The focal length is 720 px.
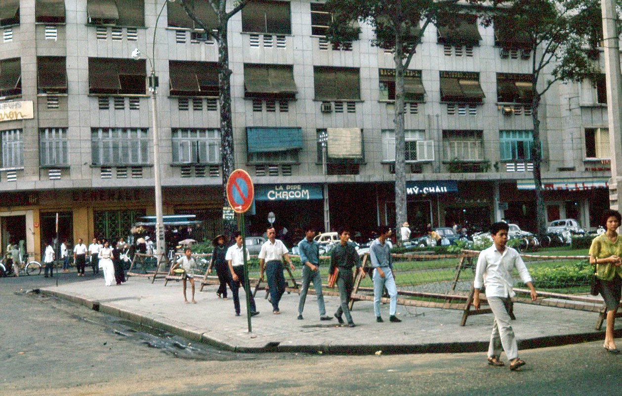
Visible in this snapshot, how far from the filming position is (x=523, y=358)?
848cm

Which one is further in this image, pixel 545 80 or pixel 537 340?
pixel 545 80

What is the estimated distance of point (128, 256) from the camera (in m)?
34.5

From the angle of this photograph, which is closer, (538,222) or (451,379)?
(451,379)

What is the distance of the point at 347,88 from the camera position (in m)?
40.2

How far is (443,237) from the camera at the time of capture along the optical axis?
34.3 meters

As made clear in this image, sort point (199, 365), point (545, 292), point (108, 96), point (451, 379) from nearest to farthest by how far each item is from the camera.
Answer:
point (451, 379) < point (199, 365) < point (545, 292) < point (108, 96)

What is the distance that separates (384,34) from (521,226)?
61.0 feet

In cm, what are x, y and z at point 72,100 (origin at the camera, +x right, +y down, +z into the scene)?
(-1166, -477, 3528)

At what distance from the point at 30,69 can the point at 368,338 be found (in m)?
29.5

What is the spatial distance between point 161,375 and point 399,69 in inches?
984

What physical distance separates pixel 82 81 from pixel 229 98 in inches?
512

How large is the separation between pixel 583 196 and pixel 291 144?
67.5 ft

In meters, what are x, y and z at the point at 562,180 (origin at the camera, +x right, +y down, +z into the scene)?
(15.38, -1.04, 44.06)

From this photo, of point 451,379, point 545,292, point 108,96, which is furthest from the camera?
point 108,96

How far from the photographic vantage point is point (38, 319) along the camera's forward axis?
15258 mm

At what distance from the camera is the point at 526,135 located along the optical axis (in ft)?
145

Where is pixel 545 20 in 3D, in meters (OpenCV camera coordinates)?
(10.90, -8.23, 33.53)

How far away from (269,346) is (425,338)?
7.36 feet

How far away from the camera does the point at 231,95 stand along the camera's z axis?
37.8m

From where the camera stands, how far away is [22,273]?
3328 centimetres

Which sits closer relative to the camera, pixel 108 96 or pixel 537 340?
pixel 537 340

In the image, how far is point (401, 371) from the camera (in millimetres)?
7887
